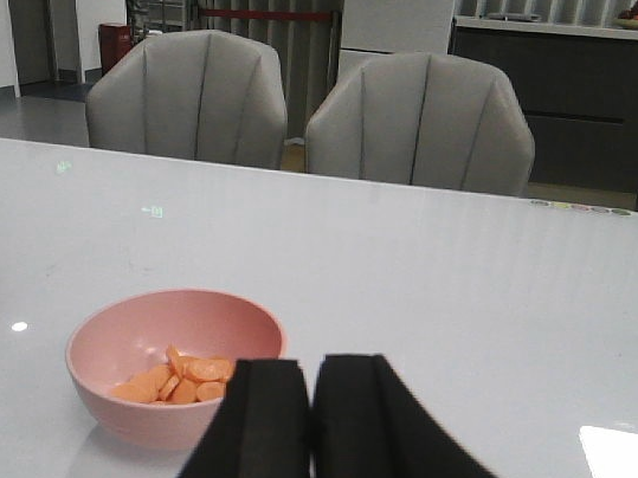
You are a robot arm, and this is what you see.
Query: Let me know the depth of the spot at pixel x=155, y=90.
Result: The depth is 137.5 cm.
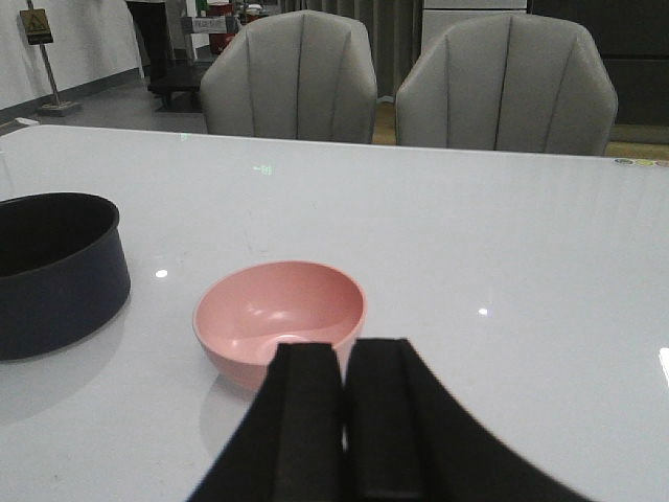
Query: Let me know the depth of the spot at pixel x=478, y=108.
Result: The depth is 124.5 cm.
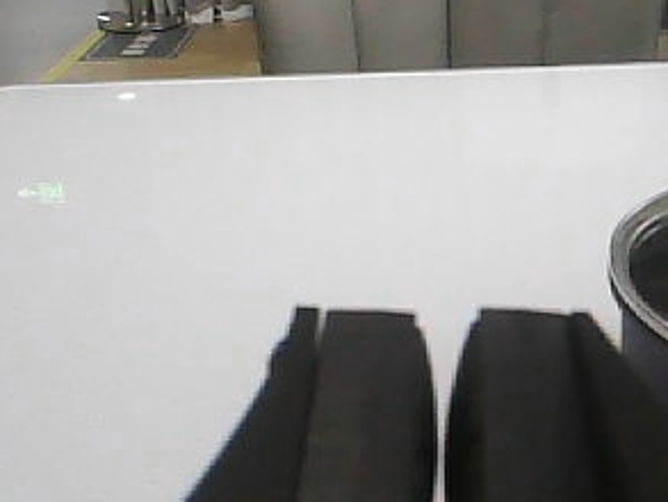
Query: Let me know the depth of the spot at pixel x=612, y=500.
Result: The depth is 8.4 cm.
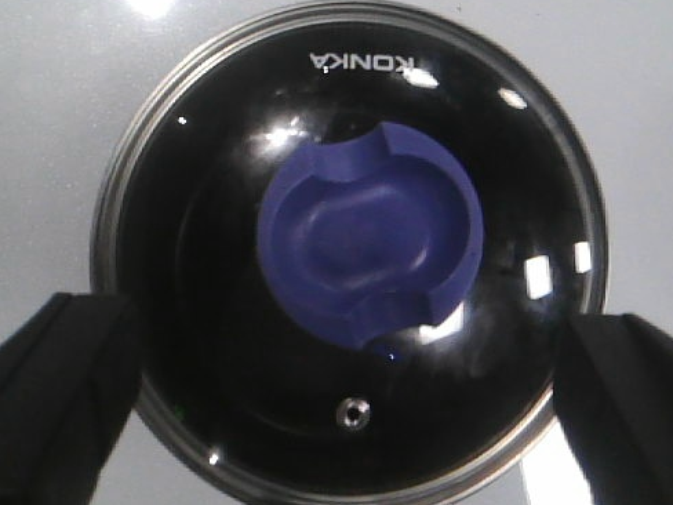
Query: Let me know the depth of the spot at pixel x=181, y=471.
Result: The depth is 30.8 cm.
